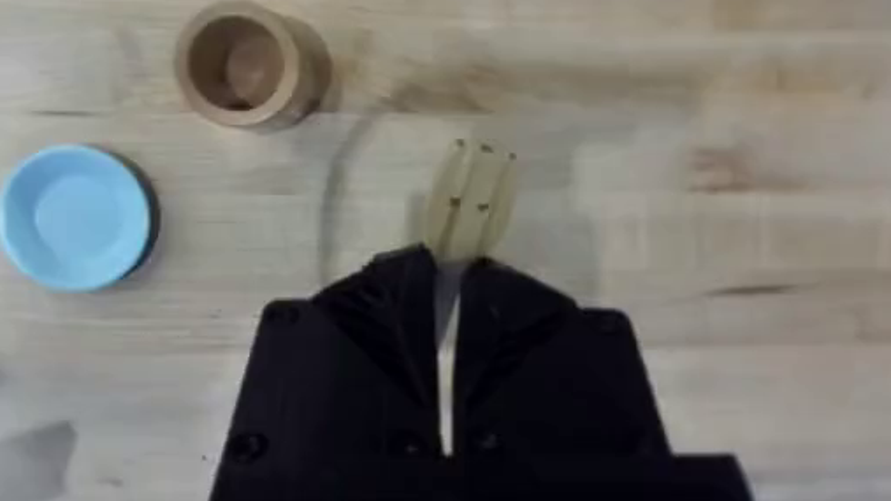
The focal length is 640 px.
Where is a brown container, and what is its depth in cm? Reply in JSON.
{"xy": [246, 69], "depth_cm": 33.8}
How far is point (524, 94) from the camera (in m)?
0.363
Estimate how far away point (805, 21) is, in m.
0.369
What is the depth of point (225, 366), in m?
0.368
